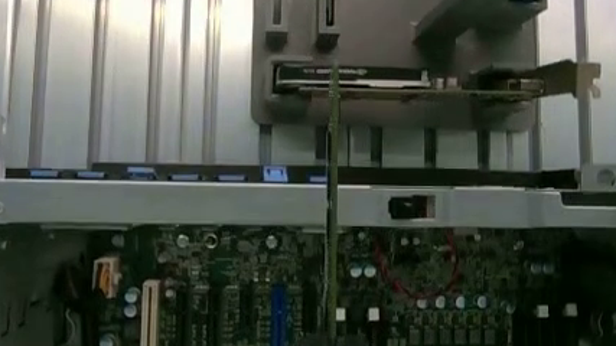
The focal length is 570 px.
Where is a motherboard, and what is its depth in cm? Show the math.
Location: (201, 310)
Endpoints: (91, 330), (514, 330)
Span in pixels = 514 − 91 = 423 px
Real span ≈ 28.0 cm
Distance from the camera = focal length × real span ÷ span in pixels = 570 × 28.0 ÷ 423 = 37.7 cm
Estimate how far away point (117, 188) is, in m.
0.23
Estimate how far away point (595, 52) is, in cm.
43.5
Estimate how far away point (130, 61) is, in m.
0.40
